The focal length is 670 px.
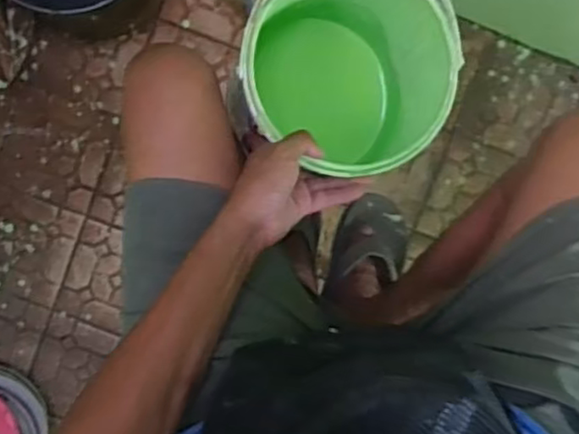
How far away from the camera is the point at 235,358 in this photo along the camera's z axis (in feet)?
1.61

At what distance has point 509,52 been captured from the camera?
1.31 meters

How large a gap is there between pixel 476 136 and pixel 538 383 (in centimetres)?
86.1

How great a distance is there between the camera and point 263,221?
520mm

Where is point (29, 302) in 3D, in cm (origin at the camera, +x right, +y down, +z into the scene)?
(-52.4, 17.3, 130.2)

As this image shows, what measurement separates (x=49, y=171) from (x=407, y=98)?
84.1 cm

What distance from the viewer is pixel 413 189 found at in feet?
4.32

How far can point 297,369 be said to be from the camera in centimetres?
46.6

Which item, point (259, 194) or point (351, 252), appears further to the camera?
point (351, 252)

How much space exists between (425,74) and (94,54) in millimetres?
820

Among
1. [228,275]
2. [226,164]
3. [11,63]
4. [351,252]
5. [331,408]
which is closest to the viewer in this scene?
[331,408]

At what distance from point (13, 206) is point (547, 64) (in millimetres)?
1068

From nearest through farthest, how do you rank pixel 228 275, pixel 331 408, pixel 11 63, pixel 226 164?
pixel 331 408, pixel 228 275, pixel 226 164, pixel 11 63

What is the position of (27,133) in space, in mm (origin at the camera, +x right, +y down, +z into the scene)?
(-516, -165, 1274)

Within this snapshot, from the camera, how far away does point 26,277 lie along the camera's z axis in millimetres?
1294

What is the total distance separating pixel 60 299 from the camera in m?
1.31

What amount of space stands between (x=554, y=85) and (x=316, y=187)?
904 mm

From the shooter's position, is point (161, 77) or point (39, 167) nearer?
point (161, 77)

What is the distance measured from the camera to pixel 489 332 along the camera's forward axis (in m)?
0.56

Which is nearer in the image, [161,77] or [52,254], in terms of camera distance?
[161,77]

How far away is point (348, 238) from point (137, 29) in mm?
619

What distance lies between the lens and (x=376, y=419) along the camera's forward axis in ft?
1.36

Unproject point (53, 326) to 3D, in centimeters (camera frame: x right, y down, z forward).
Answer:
(-47.5, 22.2, 130.9)
